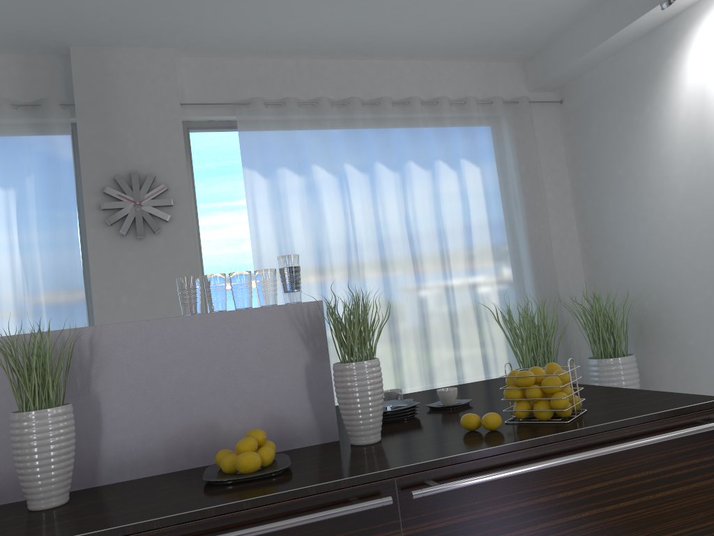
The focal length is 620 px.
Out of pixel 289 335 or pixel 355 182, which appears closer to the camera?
pixel 289 335

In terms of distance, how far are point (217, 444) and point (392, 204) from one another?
3718mm

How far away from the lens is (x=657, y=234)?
199 inches

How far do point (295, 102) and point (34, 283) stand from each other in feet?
7.99

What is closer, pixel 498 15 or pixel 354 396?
pixel 354 396

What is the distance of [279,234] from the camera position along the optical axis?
4.99 meters

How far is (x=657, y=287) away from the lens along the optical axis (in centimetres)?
510

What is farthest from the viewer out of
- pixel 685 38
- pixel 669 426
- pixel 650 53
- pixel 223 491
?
pixel 650 53

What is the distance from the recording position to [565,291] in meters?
5.86

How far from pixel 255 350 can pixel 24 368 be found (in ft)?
2.07

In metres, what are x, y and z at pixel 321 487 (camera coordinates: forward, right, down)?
(1.45, -0.08, 0.51)

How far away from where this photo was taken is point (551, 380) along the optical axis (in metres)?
1.83

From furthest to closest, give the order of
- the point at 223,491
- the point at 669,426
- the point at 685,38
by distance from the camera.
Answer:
the point at 685,38 > the point at 669,426 > the point at 223,491

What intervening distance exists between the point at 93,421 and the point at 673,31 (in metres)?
4.89

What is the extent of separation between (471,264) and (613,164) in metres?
1.53

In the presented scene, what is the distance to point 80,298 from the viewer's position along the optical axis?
177 inches

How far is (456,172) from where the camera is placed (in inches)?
217

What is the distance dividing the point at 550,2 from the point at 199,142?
302cm

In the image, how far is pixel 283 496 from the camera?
1419mm

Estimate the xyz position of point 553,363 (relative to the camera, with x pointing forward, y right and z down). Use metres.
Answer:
(1.95, 0.62, 0.30)

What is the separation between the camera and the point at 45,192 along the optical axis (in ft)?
14.7

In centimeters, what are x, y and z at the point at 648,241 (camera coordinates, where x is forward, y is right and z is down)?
(516, 243, -22)

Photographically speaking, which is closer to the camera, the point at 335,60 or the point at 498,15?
the point at 498,15
